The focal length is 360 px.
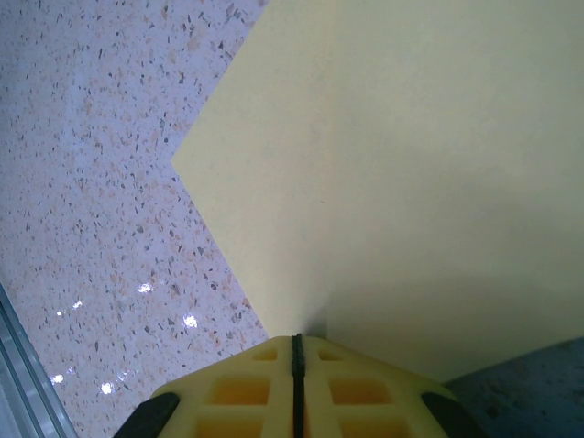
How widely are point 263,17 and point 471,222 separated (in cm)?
7.4

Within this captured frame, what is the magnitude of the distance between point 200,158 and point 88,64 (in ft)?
0.290

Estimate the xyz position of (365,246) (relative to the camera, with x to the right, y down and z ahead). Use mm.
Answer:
(17, 6, 82)

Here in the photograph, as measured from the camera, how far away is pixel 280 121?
3.73 inches

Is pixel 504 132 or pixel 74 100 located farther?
pixel 74 100

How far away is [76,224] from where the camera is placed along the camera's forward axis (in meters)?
0.176

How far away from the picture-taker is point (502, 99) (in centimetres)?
6.4

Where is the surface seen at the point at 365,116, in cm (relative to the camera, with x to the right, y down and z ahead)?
(1.6, -2.3, 8.0)

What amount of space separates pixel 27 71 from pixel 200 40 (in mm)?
154

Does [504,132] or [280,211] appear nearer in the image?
[504,132]

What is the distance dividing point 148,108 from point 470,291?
121mm

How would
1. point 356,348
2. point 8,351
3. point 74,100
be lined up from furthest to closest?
point 8,351
point 74,100
point 356,348

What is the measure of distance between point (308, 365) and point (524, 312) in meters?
0.042

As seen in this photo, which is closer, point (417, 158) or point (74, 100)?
point (417, 158)

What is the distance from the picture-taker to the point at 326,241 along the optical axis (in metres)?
0.088

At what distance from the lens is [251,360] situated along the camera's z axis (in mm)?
75

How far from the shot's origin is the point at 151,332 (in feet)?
0.459

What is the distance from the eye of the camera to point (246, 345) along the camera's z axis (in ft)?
0.353

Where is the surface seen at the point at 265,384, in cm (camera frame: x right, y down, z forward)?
(-0.5, 3.2, 6.8)

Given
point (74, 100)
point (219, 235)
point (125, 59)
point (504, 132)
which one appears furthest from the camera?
point (74, 100)

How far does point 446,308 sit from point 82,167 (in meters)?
0.167

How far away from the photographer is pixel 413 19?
0.072 m

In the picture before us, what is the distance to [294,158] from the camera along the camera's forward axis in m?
0.093
